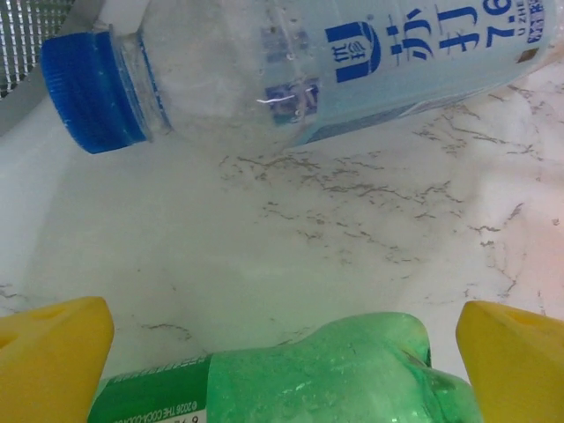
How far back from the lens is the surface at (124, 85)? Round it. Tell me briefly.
Approximately 9 centimetres.
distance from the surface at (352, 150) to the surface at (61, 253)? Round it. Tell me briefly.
Close to 12 centimetres.
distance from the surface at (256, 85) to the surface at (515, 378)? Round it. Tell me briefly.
Best guess: 9 centimetres.
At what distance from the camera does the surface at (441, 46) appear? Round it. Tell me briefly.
Maybe 9 centimetres.
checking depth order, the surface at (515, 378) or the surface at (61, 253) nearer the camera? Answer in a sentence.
The surface at (515, 378) sits closer.
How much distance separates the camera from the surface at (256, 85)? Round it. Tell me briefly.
Estimated at 9 centimetres.
